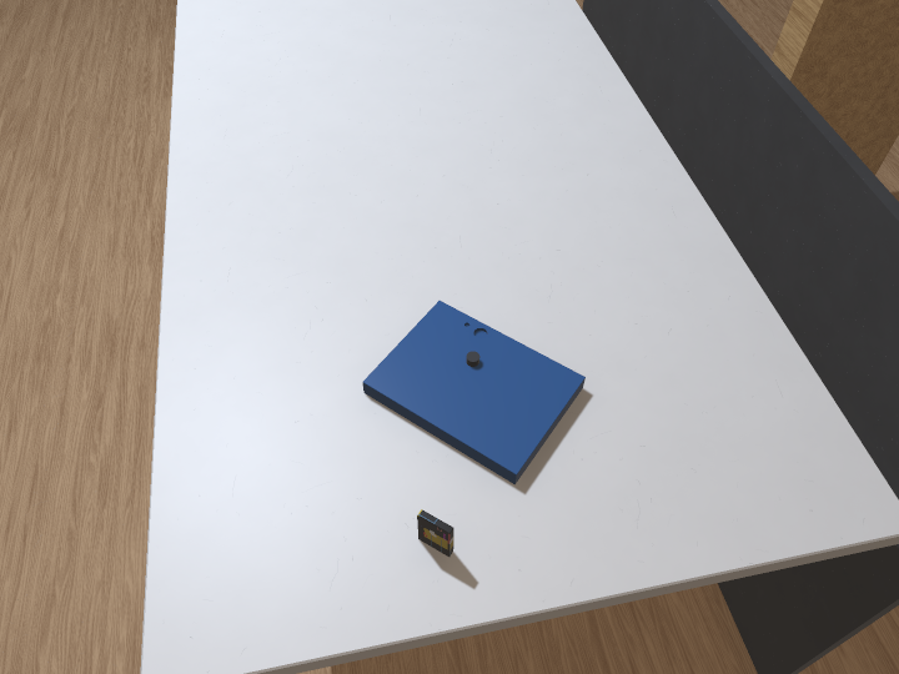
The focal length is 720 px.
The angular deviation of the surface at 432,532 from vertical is 1 deg.
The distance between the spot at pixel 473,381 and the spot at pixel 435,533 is 197 millimeters.
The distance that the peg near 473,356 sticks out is 10 millimeters.
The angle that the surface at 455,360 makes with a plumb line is 90 deg.
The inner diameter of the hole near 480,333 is 17 millimeters.
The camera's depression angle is 51 deg.
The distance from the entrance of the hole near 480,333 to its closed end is 5 millimeters.
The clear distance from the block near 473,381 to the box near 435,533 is 99 millimeters.
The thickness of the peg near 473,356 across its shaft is 16 millimeters.
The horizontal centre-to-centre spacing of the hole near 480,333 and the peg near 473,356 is 44 millimeters.
